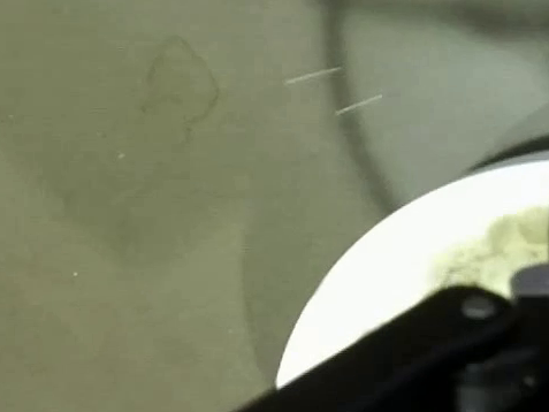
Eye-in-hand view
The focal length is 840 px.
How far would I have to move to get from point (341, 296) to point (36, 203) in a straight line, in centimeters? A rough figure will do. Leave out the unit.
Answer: 17
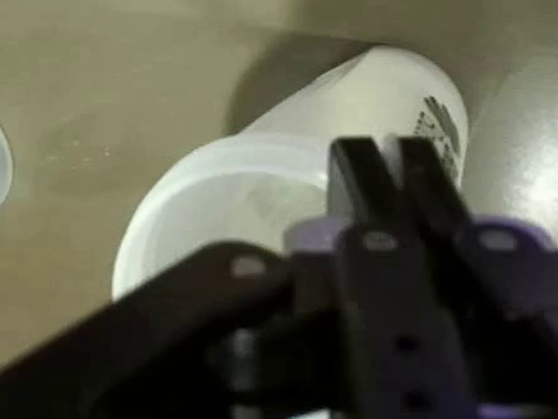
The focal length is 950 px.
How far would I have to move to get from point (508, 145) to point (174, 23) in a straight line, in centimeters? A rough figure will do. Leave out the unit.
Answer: 16
